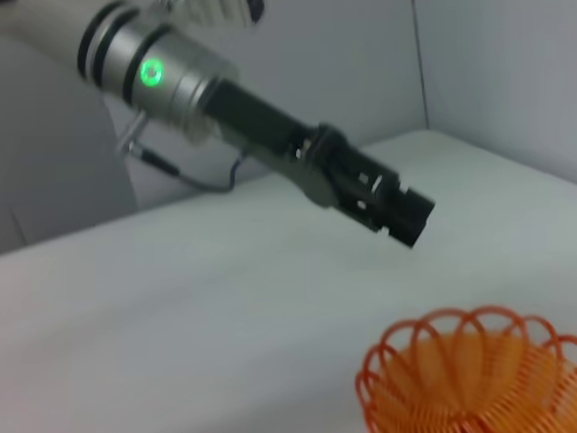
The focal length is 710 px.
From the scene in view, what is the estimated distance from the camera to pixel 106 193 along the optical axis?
1172 mm

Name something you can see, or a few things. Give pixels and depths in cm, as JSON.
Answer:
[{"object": "basket", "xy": [508, 413], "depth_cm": 39.7}]

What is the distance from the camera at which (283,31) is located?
0.86 metres

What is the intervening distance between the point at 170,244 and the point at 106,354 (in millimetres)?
199

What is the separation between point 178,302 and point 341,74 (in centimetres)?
40.9

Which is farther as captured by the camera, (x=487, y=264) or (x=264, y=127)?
(x=487, y=264)

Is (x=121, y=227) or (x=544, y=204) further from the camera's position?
(x=121, y=227)

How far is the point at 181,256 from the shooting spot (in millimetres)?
725

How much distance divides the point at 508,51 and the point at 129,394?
511mm

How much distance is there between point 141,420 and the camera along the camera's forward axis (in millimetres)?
485

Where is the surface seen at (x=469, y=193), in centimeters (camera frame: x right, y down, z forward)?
(18.5, -2.4, 72.0)

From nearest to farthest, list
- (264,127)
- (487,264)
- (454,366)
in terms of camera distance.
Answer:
(264,127)
(454,366)
(487,264)

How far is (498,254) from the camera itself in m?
0.59

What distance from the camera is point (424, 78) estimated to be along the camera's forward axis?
93.2 centimetres

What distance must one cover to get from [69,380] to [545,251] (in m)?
0.39

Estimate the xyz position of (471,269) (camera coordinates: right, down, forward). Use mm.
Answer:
(149, 43, 573)

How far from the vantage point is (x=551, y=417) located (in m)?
0.38

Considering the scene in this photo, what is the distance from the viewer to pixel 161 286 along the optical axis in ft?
2.19
